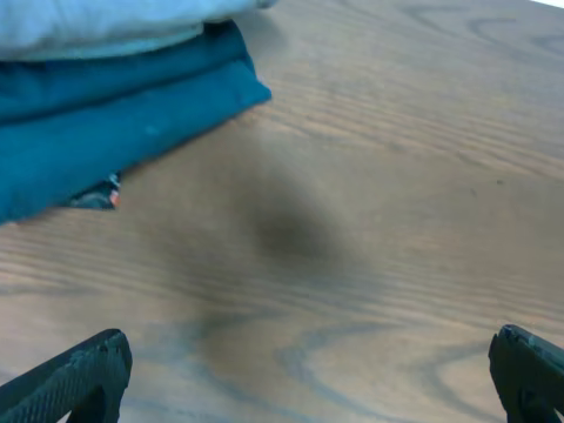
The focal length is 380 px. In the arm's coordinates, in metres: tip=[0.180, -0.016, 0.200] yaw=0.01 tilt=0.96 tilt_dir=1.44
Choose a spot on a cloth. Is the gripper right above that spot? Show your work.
Cloth: pixel (44, 125)
Going straight down, the gripper lands at: (251, 390)
Gap right in the picture ≈ -0.159 m
Gap up in the picture ≈ 0.158 m
Picture right, in the arm's axes = (cos(yaw), sin(yaw)) = (cos(0.01), sin(0.01)) = (1.000, 0.010)
Picture up, in the arm's axes = (-sin(yaw), cos(yaw)) = (-0.010, 1.000)
Move = gap right × picture right + gap up × picture up = -0.159 × (1.000, 0.010) + 0.158 × (-0.010, 1.000) = (-0.161, 0.156) m
Goal = tip + move = (0.180, -0.016) + (-0.161, 0.156) = (0.019, 0.140) m
Length of the move = √((-0.161)² + 0.156²) = 0.224 m
Lined up (within 0.02 m)? 0.224 ≥ 0.02, so no
